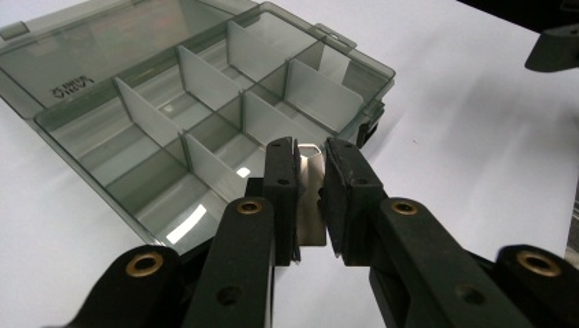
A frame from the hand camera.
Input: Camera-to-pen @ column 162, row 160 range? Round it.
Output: I'd need a view that shows the pen, and this one doesn't.
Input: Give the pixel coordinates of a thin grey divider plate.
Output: column 310, row 205
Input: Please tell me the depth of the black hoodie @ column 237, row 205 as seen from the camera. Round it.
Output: I don't see a black hoodie.
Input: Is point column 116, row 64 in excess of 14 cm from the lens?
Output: Yes
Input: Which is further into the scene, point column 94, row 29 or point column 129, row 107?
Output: Point column 94, row 29
